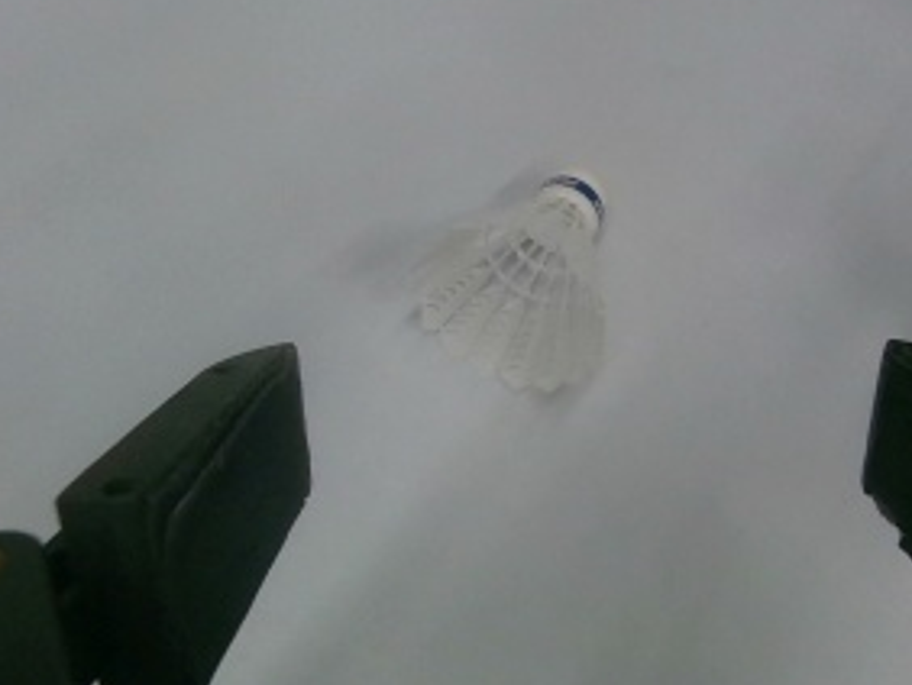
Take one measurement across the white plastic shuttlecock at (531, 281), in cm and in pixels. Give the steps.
True size ≈ 6.2 cm
Opposite edges: (428, 281), (593, 281)
Size in pixels = 593 - 428 = 165 px
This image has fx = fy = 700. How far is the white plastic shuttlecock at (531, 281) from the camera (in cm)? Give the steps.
Depth = focal length · true size / size in pixels = 700 · 6.2 / 165 = 26.3 cm
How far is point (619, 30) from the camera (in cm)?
31.4
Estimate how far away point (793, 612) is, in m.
0.239
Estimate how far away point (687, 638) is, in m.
0.225
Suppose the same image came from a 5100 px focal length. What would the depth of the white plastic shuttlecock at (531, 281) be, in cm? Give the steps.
Depth = focal length · true size / size in pixels = 5100 · 6.2 / 165 = 191.6 cm
